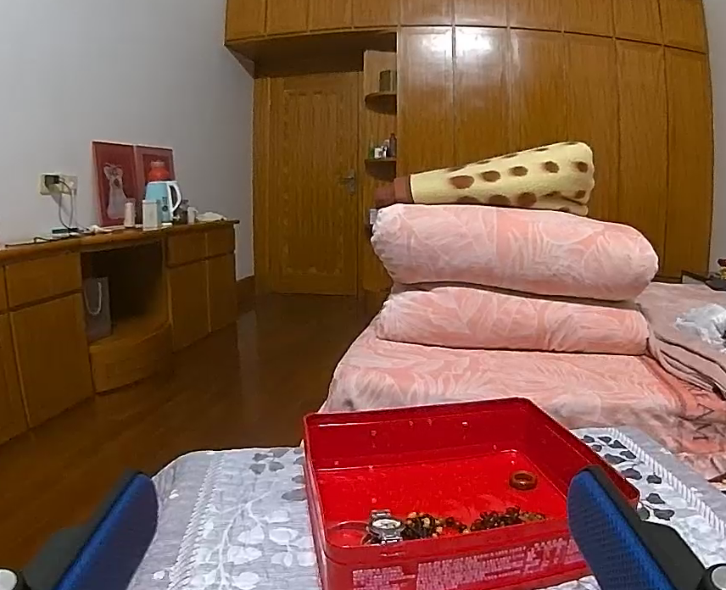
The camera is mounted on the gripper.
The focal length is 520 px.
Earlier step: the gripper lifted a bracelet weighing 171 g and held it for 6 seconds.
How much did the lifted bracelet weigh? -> The bracelet weighed 171 g.
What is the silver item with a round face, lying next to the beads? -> Watch
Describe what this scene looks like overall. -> This is a bedroom with wooden cabinets along the back wall, a wooden door and a long wooden desk on the left. Rolled bedding is stacked on a bed with pink covers. In front, between two blue gripper pads, an open container holds a watch and some beaded items.
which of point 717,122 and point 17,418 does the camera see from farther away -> point 717,122
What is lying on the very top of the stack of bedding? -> A rolled yellow blanket with brown spots
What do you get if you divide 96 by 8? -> Dividing 96 by 8 gives 12.
